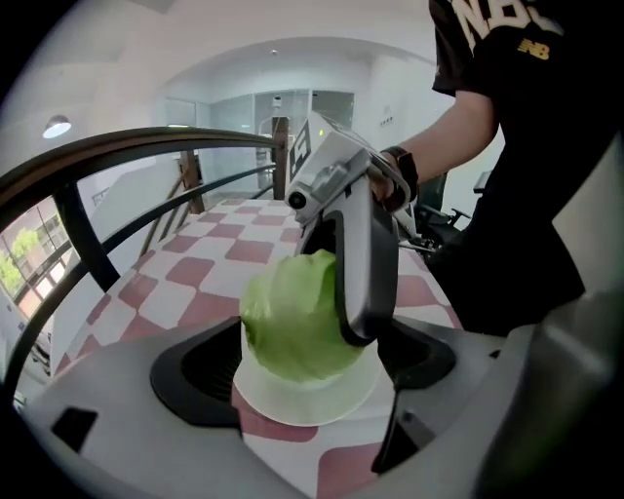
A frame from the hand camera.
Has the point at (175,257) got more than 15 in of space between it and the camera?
no
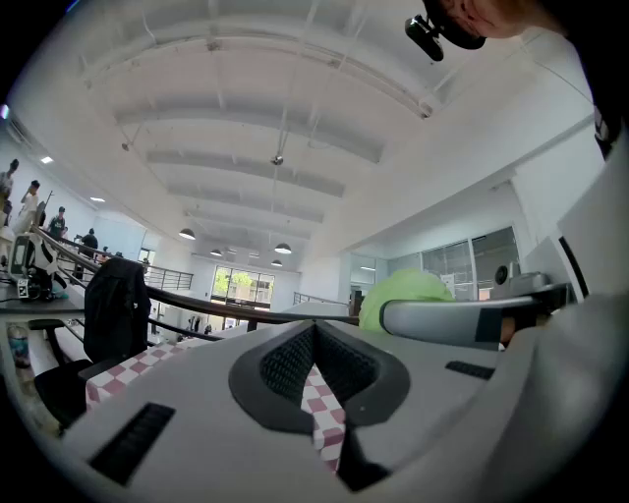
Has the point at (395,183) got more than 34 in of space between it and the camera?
yes
